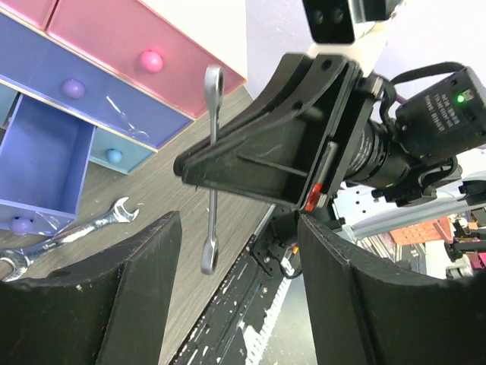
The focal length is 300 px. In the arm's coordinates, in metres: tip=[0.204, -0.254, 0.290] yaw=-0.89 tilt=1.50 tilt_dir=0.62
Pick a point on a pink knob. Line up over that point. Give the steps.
Pink knob: pixel (150, 60)
Spot straight below the gripper: (64, 302)
Error right in the image ≈ -0.043 m (as if seen from straight overhead; perspective puts the point's pixel right of the landing spot)
Error up in the image ≈ 0.161 m
Image right, in the arm's axes = (cos(yaw), sin(yaw)) = (cos(-0.89), sin(-0.89)) = (0.629, -0.777)
Image up, in the arm's axes = (-sin(yaw), cos(yaw)) = (0.777, 0.629)
Move = error right × image right + error up × image up = -0.043 × (0.629, -0.777) + 0.161 × (0.777, 0.629) = (0.098, 0.135) m
New position = tip + move = (0.204, -0.254) + (0.098, 0.135) = (0.302, -0.119) m
Distance to move = √(0.098² + 0.135²) = 0.167 m
Lined up already (within 0.02 m)? 0.167 ≥ 0.02, so no
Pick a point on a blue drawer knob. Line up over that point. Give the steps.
Blue drawer knob: pixel (73, 89)
Spot straight below the gripper: (64, 302)
Error right in the image ≈ -0.082 m (as if seen from straight overhead; perspective puts the point's pixel right of the landing spot)
Error up in the image ≈ 0.158 m
Image right, in the arm's axes = (cos(yaw), sin(yaw)) = (cos(-0.89), sin(-0.89)) = (0.629, -0.777)
Image up, in the arm's axes = (-sin(yaw), cos(yaw)) = (0.777, 0.629)
Move = error right × image right + error up × image up = -0.082 × (0.629, -0.777) + 0.158 × (0.777, 0.629) = (0.071, 0.163) m
New position = tip + move = (0.204, -0.254) + (0.071, 0.163) = (0.275, -0.091) m
Distance to move = √(0.071² + 0.163²) = 0.178 m
Lined up already (within 0.02 m)? 0.178 ≥ 0.02, so no
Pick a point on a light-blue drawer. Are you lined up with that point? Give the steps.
Light-blue drawer: pixel (114, 152)
Spot straight below the gripper: (64, 302)
Error right in the image ≈ -0.010 m (as if seen from straight overhead; perspective puts the point's pixel right of the landing spot)
Error up in the image ≈ 0.170 m
Image right, in the arm's axes = (cos(yaw), sin(yaw)) = (cos(-0.89), sin(-0.89)) = (0.629, -0.777)
Image up, in the arm's axes = (-sin(yaw), cos(yaw)) = (0.777, 0.629)
Move = error right × image right + error up × image up = -0.010 × (0.629, -0.777) + 0.170 × (0.777, 0.629) = (0.126, 0.115) m
New position = tip + move = (0.204, -0.254) + (0.126, 0.115) = (0.330, -0.139) m
Distance to move = √(0.126² + 0.115²) = 0.171 m
Lined up (within 0.02 m)? 0.171 ≥ 0.02, so no
